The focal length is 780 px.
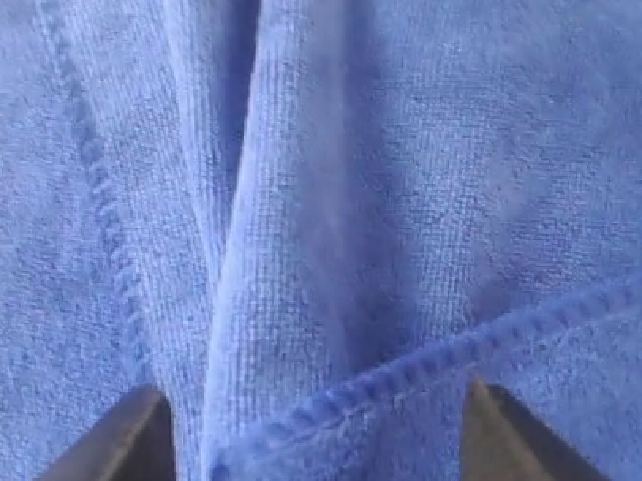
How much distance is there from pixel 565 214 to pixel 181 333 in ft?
0.271

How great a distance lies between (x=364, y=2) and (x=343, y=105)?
0.078 feet

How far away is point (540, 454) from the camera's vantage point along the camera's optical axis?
0.306 feet

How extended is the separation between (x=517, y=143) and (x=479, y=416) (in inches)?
2.95

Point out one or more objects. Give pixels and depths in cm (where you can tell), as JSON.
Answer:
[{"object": "stitched hem", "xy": [435, 358]}, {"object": "blue towel", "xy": [562, 111], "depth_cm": 16.6}]

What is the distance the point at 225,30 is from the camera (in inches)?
6.23

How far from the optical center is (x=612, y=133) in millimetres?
167

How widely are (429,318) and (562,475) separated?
6.9 centimetres

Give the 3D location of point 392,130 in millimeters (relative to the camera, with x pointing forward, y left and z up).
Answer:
(164, -15, 23)

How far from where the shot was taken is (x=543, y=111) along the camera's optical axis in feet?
0.543

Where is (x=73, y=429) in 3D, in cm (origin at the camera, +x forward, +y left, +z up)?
(15.5, 4.9, -3.8)

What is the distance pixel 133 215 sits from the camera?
0.159 meters

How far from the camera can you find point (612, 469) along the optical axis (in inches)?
5.99

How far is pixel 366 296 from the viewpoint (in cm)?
15.5

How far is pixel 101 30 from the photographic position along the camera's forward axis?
0.544 ft
